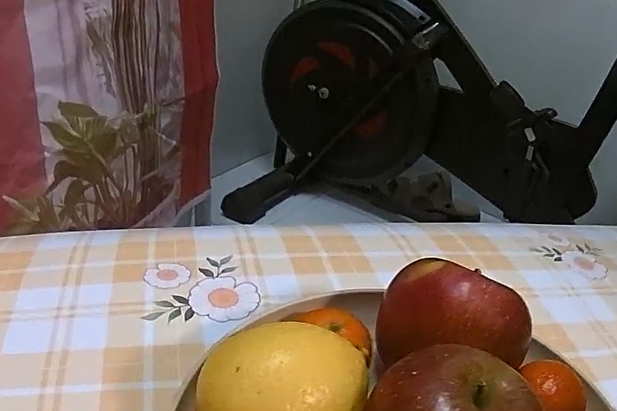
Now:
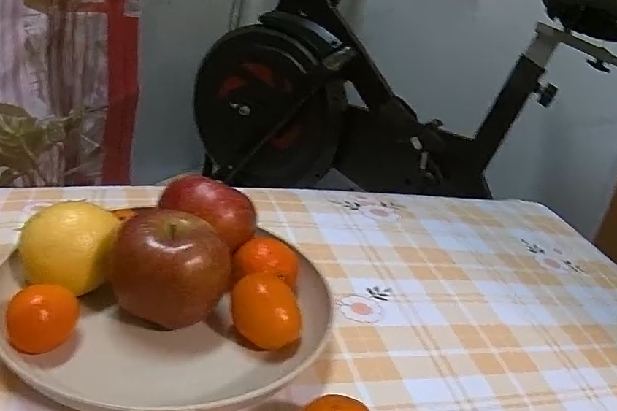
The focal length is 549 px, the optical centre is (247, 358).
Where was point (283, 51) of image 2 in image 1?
[366, 28]
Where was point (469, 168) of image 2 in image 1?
[575, 159]
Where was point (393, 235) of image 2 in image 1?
[611, 299]
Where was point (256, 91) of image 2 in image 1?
[335, 73]
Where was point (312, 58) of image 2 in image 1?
[398, 36]
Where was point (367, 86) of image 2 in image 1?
[461, 66]
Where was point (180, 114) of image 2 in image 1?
[248, 98]
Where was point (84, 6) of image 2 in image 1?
out of view
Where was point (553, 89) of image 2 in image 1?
out of view
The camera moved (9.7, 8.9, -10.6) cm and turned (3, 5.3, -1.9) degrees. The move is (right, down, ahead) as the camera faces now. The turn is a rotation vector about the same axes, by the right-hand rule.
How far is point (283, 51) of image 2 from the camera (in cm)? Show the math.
Same point in image 1: (366, 28)
Lens distortion: too large to triangulate
Depth by eye: about 118.2 cm
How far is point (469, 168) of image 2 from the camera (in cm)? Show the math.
Same point in image 1: (575, 159)
Lens distortion: too large to triangulate
Depth by eye: about 108.2 cm
